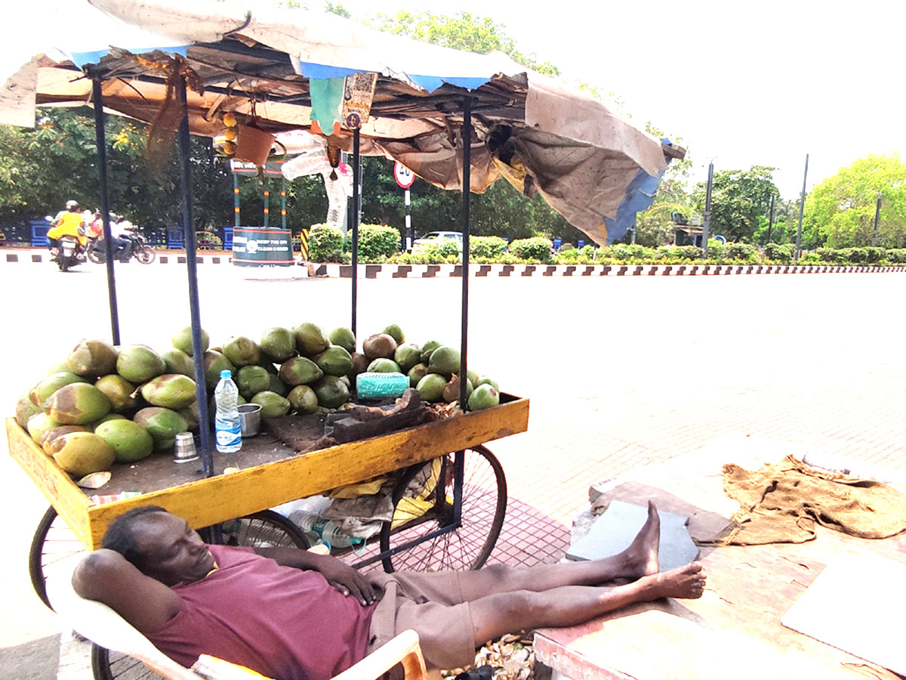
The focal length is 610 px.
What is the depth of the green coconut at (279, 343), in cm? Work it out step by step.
Endpoints: (258, 345), (295, 345)
Real size ≈ 18.0 cm
Apparent size = 295 − 258 = 37 px
Depth = focal length × real size / apparent size = 610 × 18.0 / 37 = 296.8 cm
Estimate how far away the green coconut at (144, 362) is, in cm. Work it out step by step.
Endpoints: (116, 364), (165, 364)
Real size ≈ 20.7 cm
Apparent size = 165 − 116 = 49 px
Depth = focal length × real size / apparent size = 610 × 20.7 / 49 = 257.7 cm
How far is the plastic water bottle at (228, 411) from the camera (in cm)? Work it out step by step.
Endpoints: (226, 369), (229, 453)
Real size ≈ 34.7 cm
Apparent size = √((229 − 226)² + (453 − 369)²) = 84 px
Depth = focal length × real size / apparent size = 610 × 34.7 / 84 = 252.0 cm
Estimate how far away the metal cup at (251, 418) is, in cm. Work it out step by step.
Endpoints: (249, 403), (249, 438)
Real size ≈ 15.8 cm
Apparent size = 438 − 403 = 35 px
Depth = focal length × real size / apparent size = 610 × 15.8 / 35 = 275.4 cm
